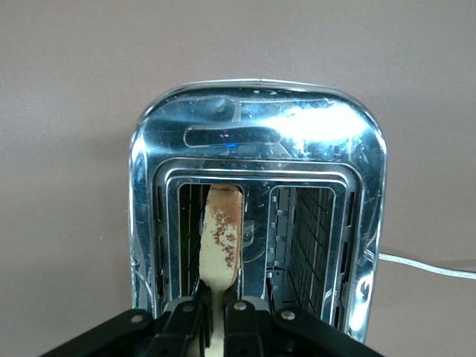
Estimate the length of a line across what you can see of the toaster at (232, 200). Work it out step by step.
Actual size ≈ 14.7 cm
Edges: (129, 188), (381, 218)
Size in pixels = √((381 − 129)² + (218 − 188)²) = 254 px
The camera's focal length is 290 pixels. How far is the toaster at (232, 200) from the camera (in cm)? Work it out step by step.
Distance from the camera = focal length × actual size ÷ size in pixels = 290 × 14.7 ÷ 254 = 16.8 cm
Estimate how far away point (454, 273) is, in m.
0.37
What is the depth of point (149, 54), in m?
0.32
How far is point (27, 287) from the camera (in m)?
0.38
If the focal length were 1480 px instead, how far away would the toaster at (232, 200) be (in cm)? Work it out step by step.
Distance from the camera = focal length × actual size ÷ size in pixels = 1480 × 14.7 ÷ 254 = 85.7 cm
